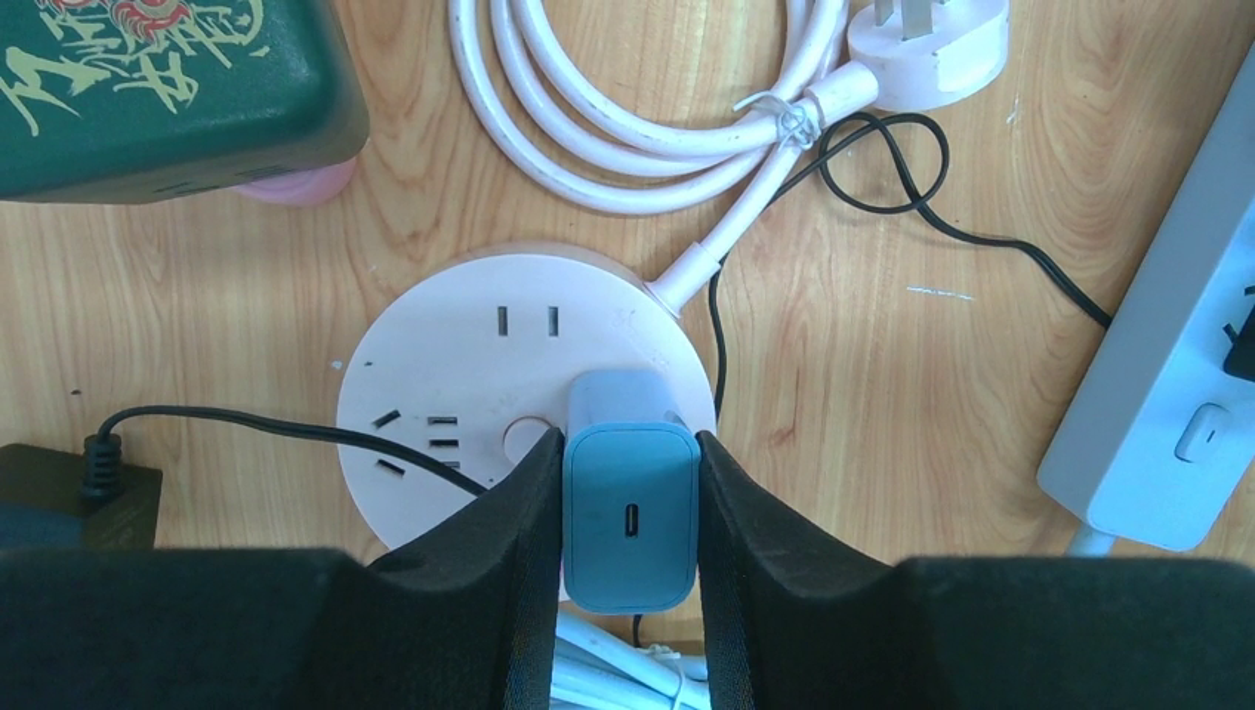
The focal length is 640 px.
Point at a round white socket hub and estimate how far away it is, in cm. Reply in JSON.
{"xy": [537, 314], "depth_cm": 16.0}
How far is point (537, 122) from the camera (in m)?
0.170
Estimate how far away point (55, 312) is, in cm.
17.7
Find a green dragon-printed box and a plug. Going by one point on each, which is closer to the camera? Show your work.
Green dragon-printed box: pixel (176, 96), depth ~ 8.7 cm
Plug: pixel (930, 45), depth ~ 14.8 cm
Depths: 8.7 < 14.8
Closer to the camera: green dragon-printed box
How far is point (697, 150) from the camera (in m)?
0.166
